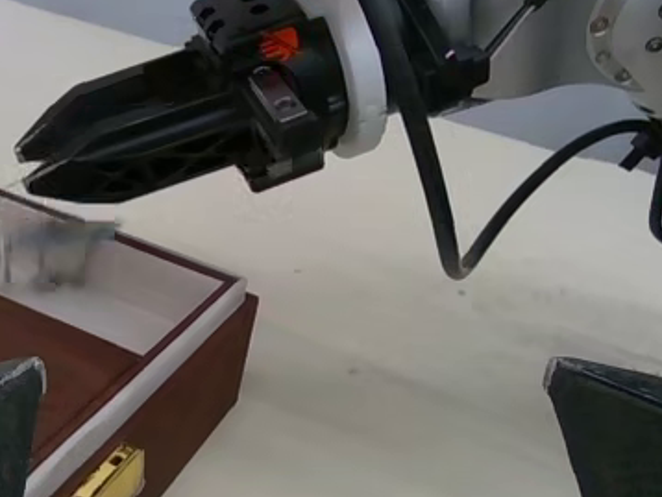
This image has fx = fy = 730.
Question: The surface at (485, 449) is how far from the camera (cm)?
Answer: 29.1

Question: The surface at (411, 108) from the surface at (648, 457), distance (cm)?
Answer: 15.3

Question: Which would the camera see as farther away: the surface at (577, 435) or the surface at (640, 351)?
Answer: surface at (640, 351)

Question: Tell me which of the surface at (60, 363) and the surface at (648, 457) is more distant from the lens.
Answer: surface at (60, 363)

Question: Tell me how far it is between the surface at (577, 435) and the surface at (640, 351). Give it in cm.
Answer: 32.2

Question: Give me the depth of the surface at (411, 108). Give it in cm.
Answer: 22.1

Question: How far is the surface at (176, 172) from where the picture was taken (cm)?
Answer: 23.4

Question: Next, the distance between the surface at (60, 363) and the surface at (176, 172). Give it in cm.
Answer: 7.4

